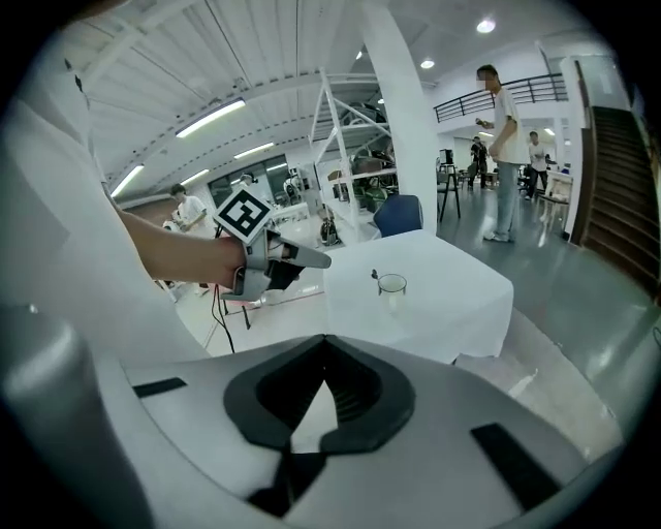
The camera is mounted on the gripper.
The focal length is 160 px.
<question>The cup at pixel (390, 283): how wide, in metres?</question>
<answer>Just about 0.07 metres.</answer>
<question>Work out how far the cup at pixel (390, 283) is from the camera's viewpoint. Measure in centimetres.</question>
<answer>Approximately 44 centimetres.</answer>
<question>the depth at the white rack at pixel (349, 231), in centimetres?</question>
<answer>Depth: 244 centimetres.</answer>
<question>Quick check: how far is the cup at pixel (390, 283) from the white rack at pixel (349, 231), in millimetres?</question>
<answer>Somewhere around 2067 millimetres.</answer>
